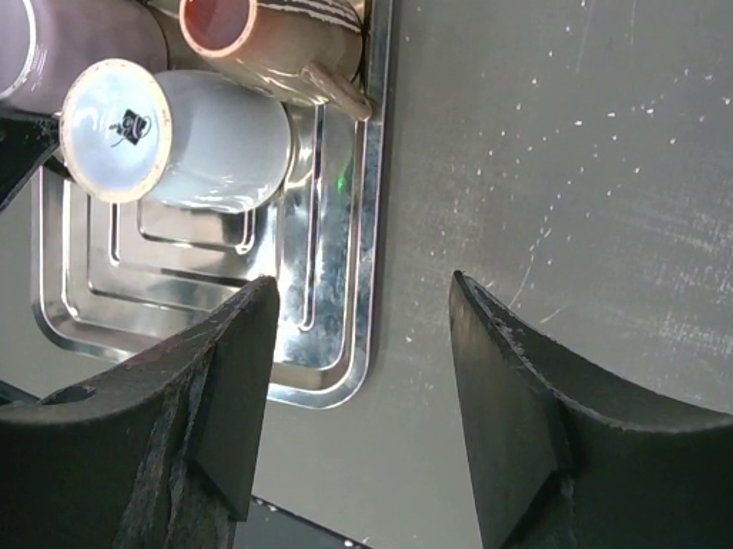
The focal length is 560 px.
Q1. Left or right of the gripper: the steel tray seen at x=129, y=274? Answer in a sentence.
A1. Aligning the TCP with the steel tray seen at x=129, y=274 requires a shift to the left.

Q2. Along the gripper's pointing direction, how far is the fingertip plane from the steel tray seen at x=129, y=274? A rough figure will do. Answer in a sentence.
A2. Ignoring sideways offset, the steel tray seen at x=129, y=274 is ahead of the fingertips along the gripper's pointing direction by 5 inches.

